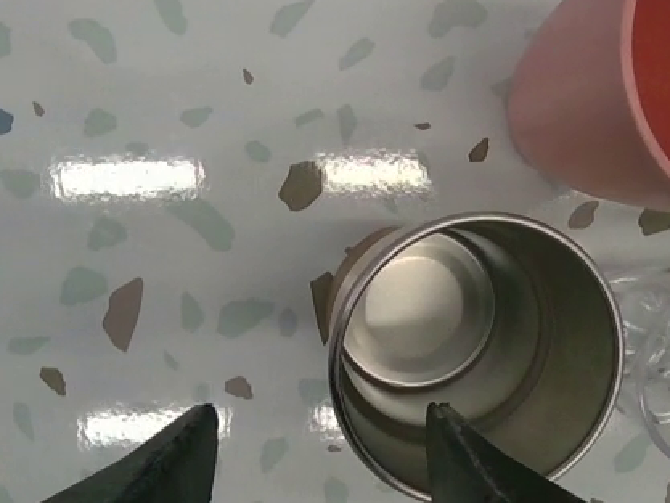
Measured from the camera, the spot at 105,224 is 22.7 cm away.
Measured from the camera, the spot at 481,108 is 23.4 cm away.
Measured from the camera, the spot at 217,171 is 22.9 cm away.
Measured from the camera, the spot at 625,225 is 24.2 cm away.
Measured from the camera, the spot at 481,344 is 23.6 cm away.
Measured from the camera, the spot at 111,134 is 22.5 cm away.
